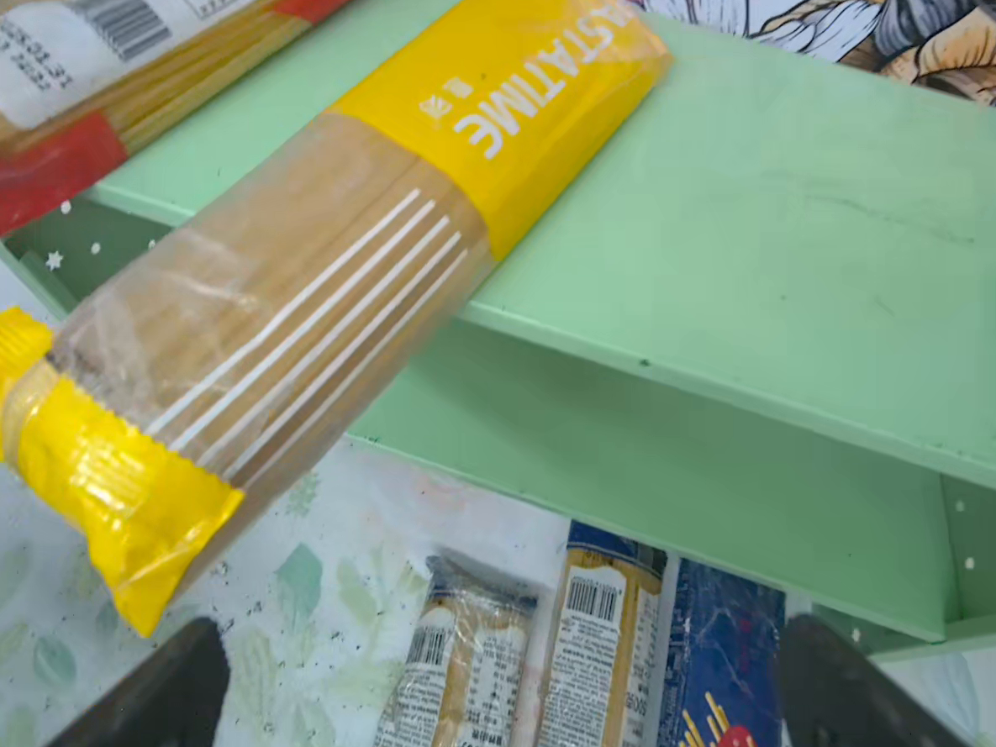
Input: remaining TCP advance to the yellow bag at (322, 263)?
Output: 7.3 centimeters more.
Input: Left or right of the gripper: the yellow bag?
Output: Left, I think.
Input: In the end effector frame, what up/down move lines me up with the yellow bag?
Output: Nudge it 3.6 centimeters up.
